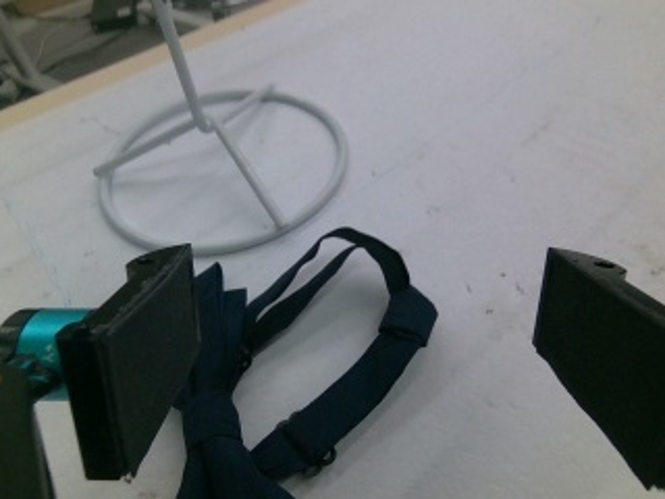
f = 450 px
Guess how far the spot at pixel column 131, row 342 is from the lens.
7.0 centimeters
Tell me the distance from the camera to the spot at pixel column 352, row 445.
15.4 centimeters
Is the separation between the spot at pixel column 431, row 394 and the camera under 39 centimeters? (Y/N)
Y
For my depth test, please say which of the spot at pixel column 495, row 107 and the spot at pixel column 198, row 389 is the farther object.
The spot at pixel column 495, row 107
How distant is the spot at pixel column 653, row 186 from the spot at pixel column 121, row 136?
29.8 centimeters
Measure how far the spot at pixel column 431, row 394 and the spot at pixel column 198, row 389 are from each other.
8.2 centimeters
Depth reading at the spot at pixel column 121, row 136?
27.7 centimeters
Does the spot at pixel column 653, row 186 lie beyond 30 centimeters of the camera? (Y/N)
N
